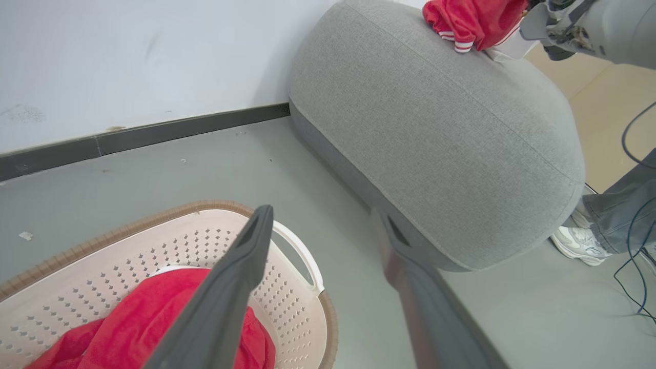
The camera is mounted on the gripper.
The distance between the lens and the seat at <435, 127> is 38.7 cm.
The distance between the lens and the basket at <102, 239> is 21.9 cm.
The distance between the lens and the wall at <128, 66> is 36.4 cm.
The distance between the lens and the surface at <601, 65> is 128.8 cm.
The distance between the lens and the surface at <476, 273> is 63.9 cm.
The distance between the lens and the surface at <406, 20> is 42.5 cm.
